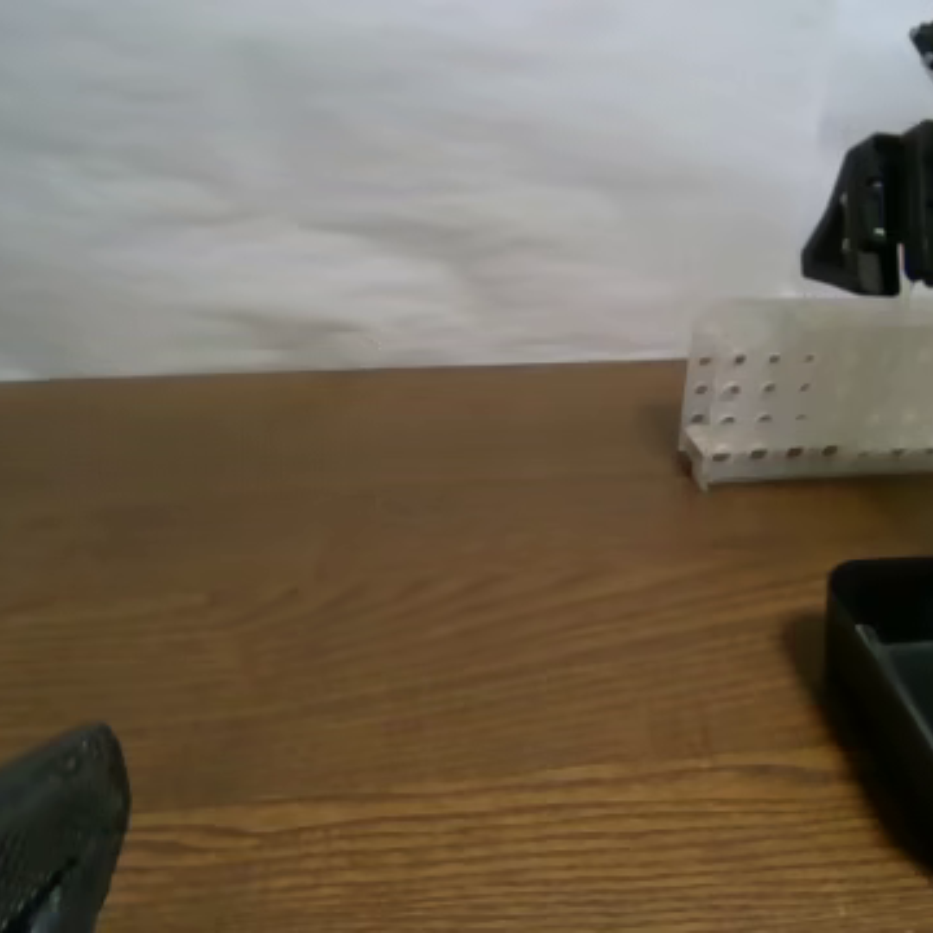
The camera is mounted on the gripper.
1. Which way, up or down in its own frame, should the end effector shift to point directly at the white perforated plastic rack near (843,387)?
down
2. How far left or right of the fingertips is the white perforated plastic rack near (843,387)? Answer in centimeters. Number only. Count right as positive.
17
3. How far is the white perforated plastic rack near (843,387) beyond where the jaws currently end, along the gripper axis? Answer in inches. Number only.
15
